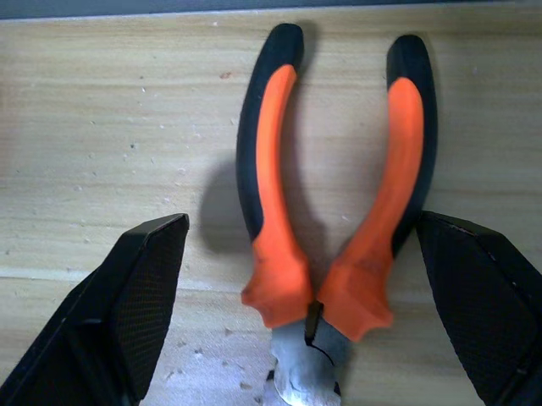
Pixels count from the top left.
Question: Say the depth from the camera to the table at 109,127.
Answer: 12 centimetres

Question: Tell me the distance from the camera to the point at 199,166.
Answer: 12 centimetres

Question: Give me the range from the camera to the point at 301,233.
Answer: 11 centimetres

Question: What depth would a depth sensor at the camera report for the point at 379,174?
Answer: 11 centimetres

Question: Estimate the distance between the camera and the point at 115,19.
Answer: 13 centimetres

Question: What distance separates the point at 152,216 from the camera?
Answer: 12 centimetres

